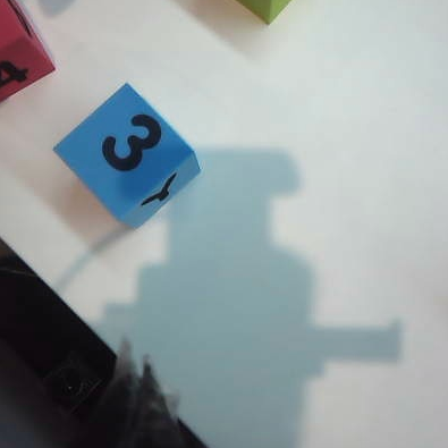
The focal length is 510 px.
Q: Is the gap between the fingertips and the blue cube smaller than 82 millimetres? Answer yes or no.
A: no
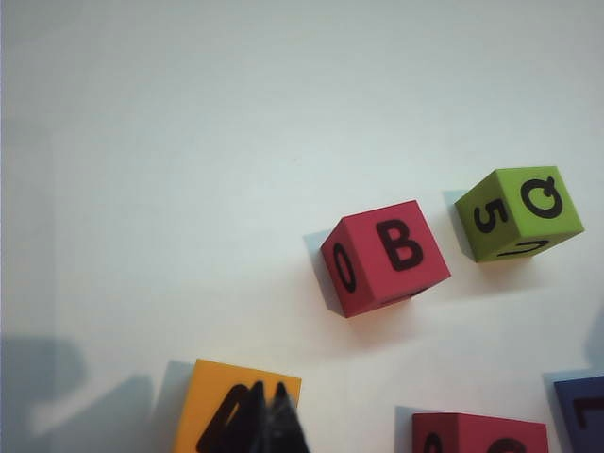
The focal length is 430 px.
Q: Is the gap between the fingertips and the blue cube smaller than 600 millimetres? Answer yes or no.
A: yes
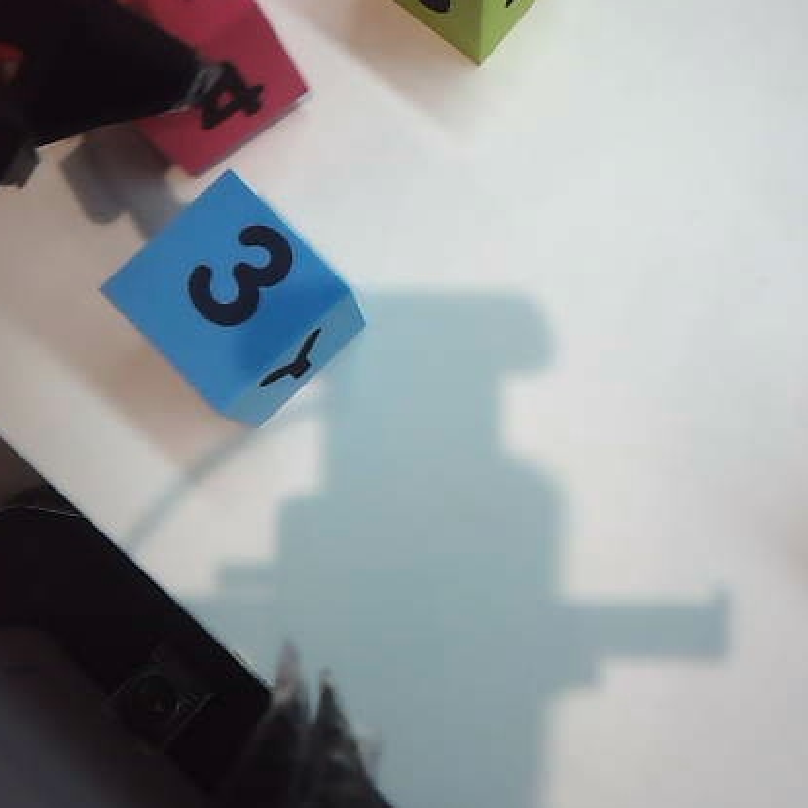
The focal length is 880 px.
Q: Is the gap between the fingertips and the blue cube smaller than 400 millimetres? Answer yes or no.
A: yes
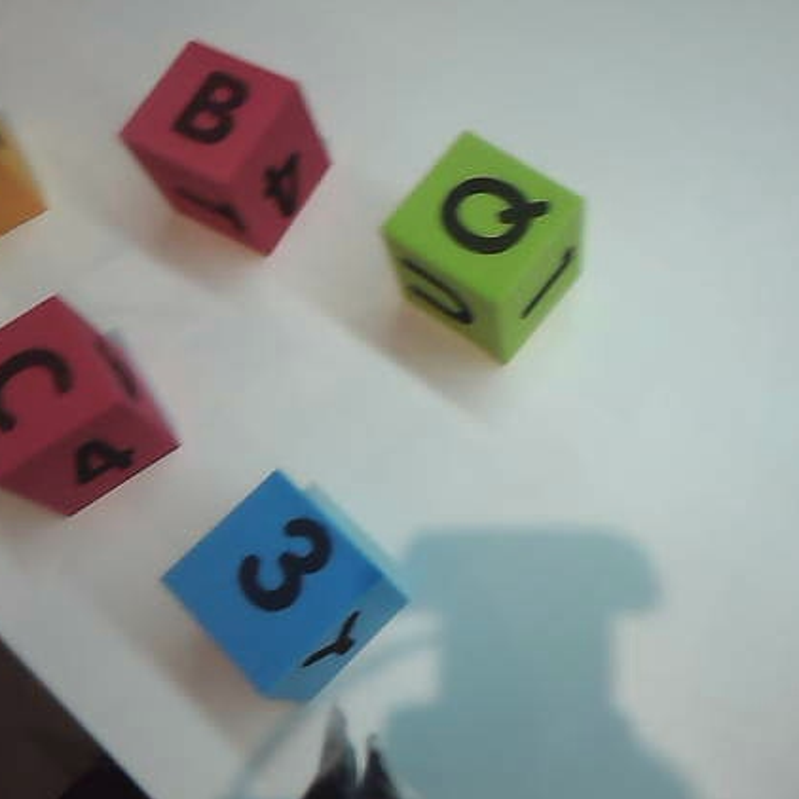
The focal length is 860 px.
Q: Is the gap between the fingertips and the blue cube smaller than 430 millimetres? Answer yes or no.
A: yes
